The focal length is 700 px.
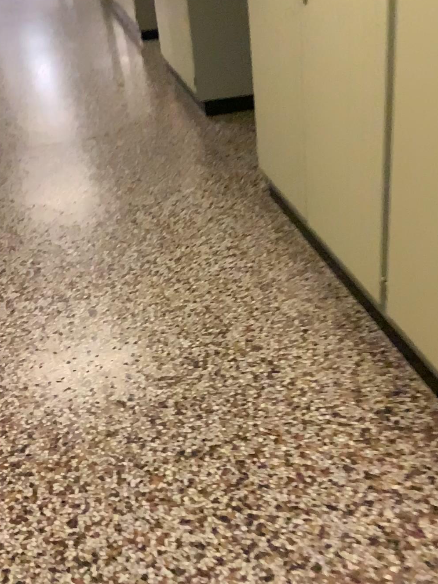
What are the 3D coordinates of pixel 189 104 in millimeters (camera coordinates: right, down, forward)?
(-194, -1240, 4578)

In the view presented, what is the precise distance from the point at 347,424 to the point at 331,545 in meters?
0.40

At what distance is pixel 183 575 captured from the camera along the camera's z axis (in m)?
1.59

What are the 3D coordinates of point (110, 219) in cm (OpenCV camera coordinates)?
(-51, -34, 325)

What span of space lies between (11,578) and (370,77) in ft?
5.12

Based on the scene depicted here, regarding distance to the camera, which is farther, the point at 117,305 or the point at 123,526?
the point at 117,305

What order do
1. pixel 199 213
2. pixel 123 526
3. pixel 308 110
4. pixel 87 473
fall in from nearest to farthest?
pixel 123 526 → pixel 87 473 → pixel 308 110 → pixel 199 213

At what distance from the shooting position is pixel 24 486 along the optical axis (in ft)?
6.10

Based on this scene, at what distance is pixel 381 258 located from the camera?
2.07 metres

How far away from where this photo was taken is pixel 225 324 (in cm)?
241

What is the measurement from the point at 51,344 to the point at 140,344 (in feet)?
1.04

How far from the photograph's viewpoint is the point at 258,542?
1.64m

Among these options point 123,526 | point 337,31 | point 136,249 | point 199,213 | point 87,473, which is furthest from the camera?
point 199,213

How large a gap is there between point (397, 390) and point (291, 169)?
110 centimetres

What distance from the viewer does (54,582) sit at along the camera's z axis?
1.60 m

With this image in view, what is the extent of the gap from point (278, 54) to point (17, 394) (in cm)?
152

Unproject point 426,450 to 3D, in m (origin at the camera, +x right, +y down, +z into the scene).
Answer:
(0.54, 0.41, 1.82)

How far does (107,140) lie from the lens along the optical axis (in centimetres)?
420

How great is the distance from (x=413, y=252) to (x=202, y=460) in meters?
0.79

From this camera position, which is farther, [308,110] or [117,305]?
[117,305]

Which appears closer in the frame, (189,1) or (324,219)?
(324,219)

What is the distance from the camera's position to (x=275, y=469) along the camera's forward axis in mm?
1819

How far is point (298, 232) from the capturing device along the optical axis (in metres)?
2.90
